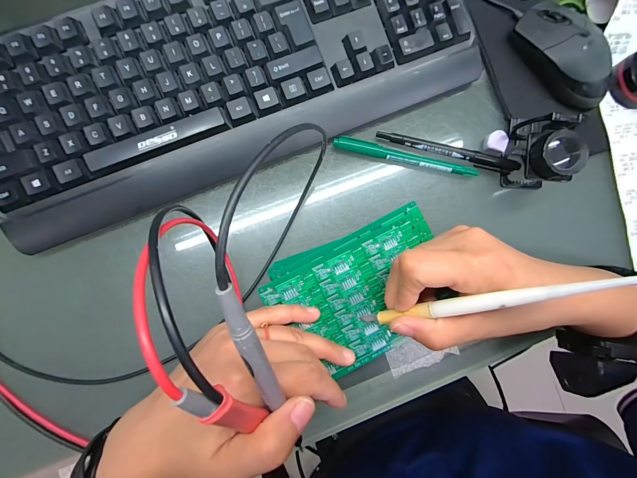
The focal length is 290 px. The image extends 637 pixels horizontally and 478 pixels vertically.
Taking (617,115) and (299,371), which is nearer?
(299,371)

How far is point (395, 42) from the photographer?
0.840ft

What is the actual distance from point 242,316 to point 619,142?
0.405m

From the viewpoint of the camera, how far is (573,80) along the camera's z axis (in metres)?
0.273

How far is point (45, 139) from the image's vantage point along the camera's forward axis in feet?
0.728

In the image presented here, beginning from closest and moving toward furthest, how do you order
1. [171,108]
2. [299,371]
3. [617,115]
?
[299,371] < [171,108] < [617,115]

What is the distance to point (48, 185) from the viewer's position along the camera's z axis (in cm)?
22.4

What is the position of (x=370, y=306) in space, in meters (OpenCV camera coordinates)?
(0.040, 0.053, 0.224)

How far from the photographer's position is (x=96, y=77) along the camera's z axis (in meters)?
0.225

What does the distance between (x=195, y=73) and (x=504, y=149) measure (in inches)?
11.30

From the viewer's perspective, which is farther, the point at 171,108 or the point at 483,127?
the point at 483,127

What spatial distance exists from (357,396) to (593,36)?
1.283ft

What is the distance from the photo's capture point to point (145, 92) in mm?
229

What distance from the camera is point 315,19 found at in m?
0.246

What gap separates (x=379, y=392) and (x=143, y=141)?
299 millimetres

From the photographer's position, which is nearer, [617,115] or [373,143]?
[373,143]

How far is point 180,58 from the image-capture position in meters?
0.231

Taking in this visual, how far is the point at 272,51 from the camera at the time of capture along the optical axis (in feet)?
0.789

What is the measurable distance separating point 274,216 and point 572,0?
38.5 centimetres

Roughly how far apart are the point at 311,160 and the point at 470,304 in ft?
0.588

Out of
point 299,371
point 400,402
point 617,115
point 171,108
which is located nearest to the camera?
point 299,371

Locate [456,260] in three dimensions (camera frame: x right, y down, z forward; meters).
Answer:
(0.079, 0.012, 0.164)

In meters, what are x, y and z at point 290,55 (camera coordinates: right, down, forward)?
(-0.023, -0.155, 0.243)
